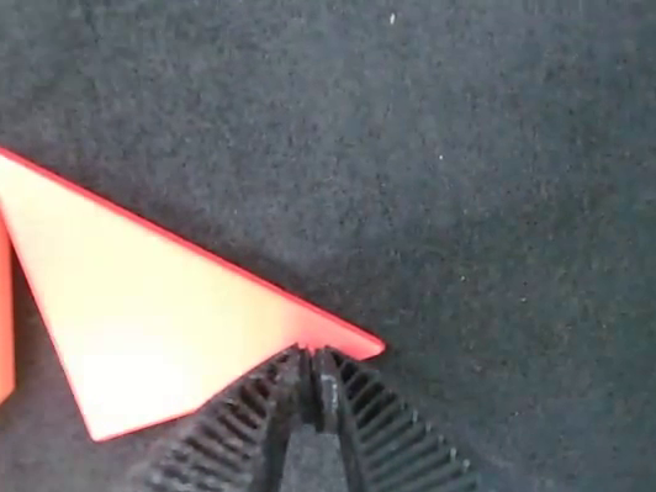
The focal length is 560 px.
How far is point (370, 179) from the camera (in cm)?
12.6
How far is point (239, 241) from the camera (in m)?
0.128
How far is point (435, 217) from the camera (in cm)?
12.8
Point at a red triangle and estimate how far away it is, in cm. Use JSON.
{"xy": [152, 326], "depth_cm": 12.4}
